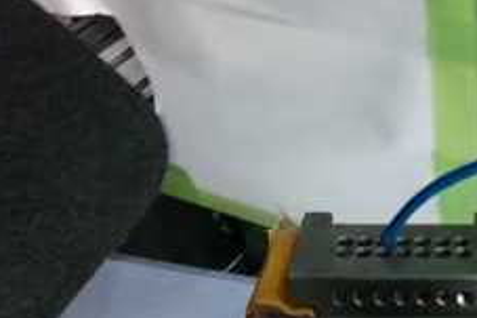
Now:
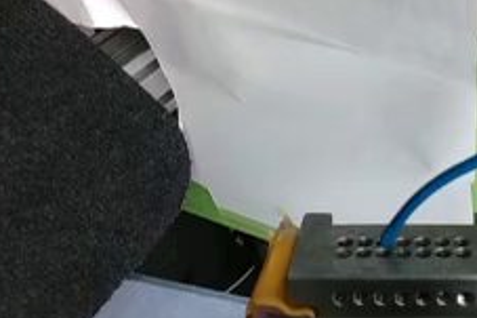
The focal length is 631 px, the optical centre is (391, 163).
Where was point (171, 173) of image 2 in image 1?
[149, 156]
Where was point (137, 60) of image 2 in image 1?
[113, 47]
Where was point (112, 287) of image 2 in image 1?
[95, 264]
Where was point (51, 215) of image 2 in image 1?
[33, 196]
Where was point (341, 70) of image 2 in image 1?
[304, 47]
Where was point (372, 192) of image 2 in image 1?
[340, 166]
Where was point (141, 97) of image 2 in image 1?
[118, 84]
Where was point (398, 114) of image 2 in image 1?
[358, 88]
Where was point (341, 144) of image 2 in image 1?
[308, 120]
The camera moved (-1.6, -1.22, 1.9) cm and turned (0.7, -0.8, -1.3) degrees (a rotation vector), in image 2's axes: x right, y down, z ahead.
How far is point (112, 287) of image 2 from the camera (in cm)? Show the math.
Same point in image 1: (95, 264)
Lens distortion: small
Without the rotation = (95, 264) rotated by (-0.7, 0.8, 1.3) degrees = (103, 265)
Shift in y = 265 − 287 = -22 px
Pixels from centre = 265 − 163 = 102 px
Depth = (focal length × move down − pixels from centre × move ahead) / shift = (631 × (-1.22) − 102 × 1.9) / (-22) = (-769.82 − 193.8) / (-22) = -963.62 / (-22) = 43.8 cm
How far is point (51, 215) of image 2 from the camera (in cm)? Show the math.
Same point in image 1: (33, 196)
Lens distortion: small
Without the rotation = (33, 196) rotated by (-0.7, 0.8, 1.3) degrees = (44, 195)
Shift in y = 195 − 215 = -20 px
Pixels from centre = 195 − 163 = 32 px
Depth = (focal length × move down − pixels from centre × move ahead) / shift = (631 × (-1.22) − 32 × 1.9) / (-20) = (-769.82 − 60.8) / (-20) = -830.62 / (-20) = 41.5 cm
